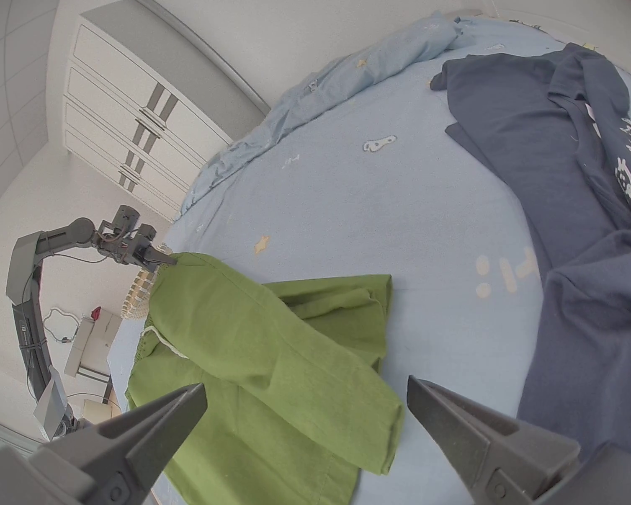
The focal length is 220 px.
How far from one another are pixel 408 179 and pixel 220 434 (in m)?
0.33

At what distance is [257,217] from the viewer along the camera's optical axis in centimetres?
40.8

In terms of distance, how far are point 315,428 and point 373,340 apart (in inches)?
2.79

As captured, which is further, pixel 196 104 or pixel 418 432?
pixel 196 104

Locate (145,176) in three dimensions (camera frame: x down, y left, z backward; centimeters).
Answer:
(-76.9, 157.8, -165.9)

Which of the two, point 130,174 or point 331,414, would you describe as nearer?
point 331,414

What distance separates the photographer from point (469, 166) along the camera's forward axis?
189 millimetres

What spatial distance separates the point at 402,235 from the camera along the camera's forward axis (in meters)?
0.19

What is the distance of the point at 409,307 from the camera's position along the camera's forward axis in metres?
0.15

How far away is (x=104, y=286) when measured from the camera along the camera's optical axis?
6.897ft

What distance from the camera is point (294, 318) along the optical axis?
16.2cm

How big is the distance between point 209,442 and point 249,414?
53 mm

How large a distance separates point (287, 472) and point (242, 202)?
1.720 feet

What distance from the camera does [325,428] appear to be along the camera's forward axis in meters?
0.10

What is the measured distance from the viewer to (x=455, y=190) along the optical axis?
7.25 inches

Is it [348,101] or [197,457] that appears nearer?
[197,457]

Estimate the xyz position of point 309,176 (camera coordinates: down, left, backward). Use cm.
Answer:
(-13.2, 1.0, -37.2)

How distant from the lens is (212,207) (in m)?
0.70

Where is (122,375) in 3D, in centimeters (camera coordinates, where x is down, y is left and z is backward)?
(37.8, 61.8, -46.7)

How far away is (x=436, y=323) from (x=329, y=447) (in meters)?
0.11

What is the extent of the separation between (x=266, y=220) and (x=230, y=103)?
1490 millimetres

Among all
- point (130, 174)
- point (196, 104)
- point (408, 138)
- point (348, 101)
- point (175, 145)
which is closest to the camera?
point (408, 138)

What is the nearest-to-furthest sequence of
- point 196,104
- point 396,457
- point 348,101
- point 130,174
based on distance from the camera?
point 396,457, point 348,101, point 196,104, point 130,174
